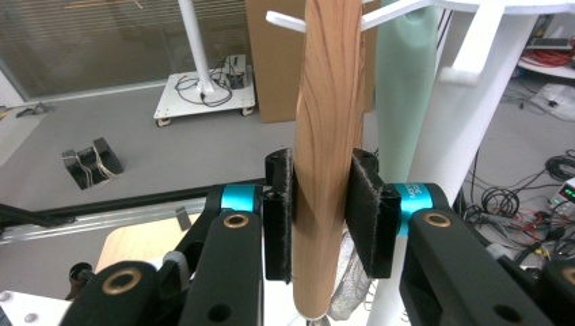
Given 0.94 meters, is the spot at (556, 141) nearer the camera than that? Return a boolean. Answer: False
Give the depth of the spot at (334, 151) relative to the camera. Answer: 8.5 centimeters.
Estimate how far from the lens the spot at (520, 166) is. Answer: 151.1 centimeters.
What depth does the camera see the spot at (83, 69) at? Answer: 226.1 centimeters.
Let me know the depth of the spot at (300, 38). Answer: 158.6 centimeters.
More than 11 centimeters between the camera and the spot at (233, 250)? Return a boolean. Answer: False
